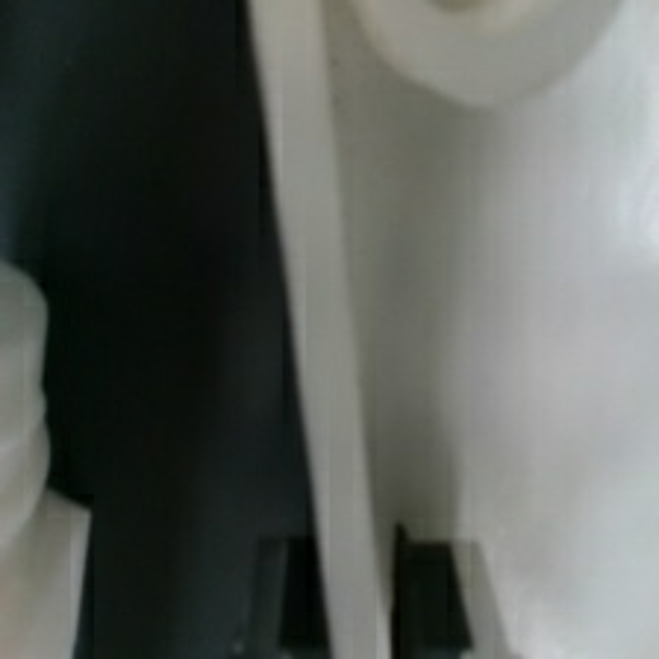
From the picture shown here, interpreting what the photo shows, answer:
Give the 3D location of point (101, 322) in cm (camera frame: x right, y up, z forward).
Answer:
(-4.6, 0.0, 9.3)

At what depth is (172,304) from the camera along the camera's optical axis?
0.336ft

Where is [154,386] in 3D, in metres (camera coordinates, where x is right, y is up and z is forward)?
(-0.038, -0.007, 0.099)

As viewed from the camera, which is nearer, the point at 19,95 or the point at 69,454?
the point at 19,95

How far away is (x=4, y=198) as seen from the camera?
3.34 inches

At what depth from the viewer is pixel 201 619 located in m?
0.101

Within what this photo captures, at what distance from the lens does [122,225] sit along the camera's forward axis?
0.091m

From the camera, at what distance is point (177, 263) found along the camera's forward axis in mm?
101

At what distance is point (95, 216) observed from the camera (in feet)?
0.283

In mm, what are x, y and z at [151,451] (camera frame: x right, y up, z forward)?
(-39, -15, 99)

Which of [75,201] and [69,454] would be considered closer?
[75,201]

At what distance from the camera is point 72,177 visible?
0.085 meters

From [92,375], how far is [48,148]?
29 millimetres

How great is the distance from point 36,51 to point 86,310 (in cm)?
2.8

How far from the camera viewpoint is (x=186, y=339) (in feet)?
0.340

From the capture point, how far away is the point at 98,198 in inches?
3.37

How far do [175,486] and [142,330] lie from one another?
0.064 feet

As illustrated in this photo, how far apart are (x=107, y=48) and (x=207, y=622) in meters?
0.067

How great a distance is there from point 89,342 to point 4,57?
0.033 m
